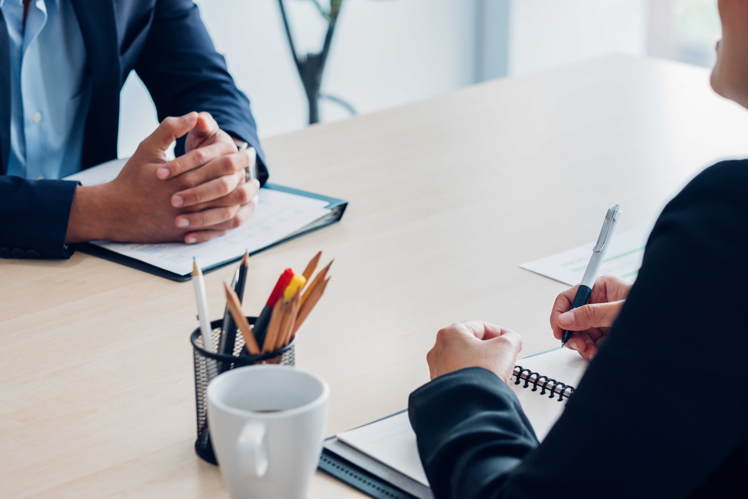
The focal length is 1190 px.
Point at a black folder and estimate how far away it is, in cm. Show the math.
Pixel: (170, 275)
Endpoints: (76, 248), (345, 206)
Size in pixels = √((345 - 76)² + (248 - 206)²) = 272 px
Real size ≈ 31.7 cm
Distance = focal length × real size / size in pixels = 1190 × 31.7 / 272 = 138.7 cm
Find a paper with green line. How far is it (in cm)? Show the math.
Pixel: (580, 255)
Endpoints: (519, 265), (643, 249)
Size in pixels = √((643 - 519)² + (265 - 249)²) = 125 px
Real size ≈ 14.1 cm
Distance = focal length × real size / size in pixels = 1190 × 14.1 / 125 = 134.2 cm
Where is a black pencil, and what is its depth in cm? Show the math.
Pixel: (228, 317)
Endpoints: (222, 371), (246, 253)
Size in pixels = √((246 - 222)² + (371 - 253)²) = 120 px
Real size ≈ 9.8 cm
Distance = focal length × real size / size in pixels = 1190 × 9.8 / 120 = 97.2 cm
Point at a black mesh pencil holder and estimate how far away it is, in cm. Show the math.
Pixel: (223, 366)
Endpoints: (194, 449), (256, 317)
Size in pixels = √((256 - 194)² + (449 - 317)²) = 146 px
Real size ≈ 11.9 cm
Distance = focal length × real size / size in pixels = 1190 × 11.9 / 146 = 97.0 cm
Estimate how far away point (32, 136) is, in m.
1.666
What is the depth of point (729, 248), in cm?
83.3
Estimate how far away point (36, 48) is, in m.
1.647
